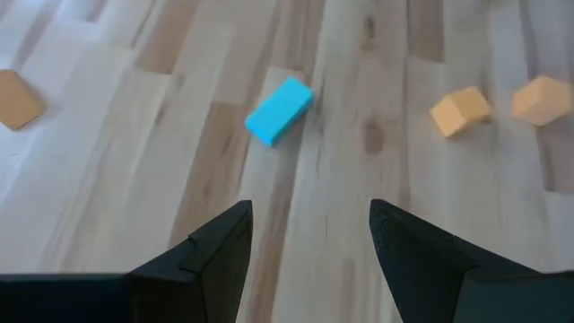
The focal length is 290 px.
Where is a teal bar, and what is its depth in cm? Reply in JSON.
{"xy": [279, 109], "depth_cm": 24.9}
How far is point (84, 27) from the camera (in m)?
0.28
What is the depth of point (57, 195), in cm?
22.7
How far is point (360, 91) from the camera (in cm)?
27.8
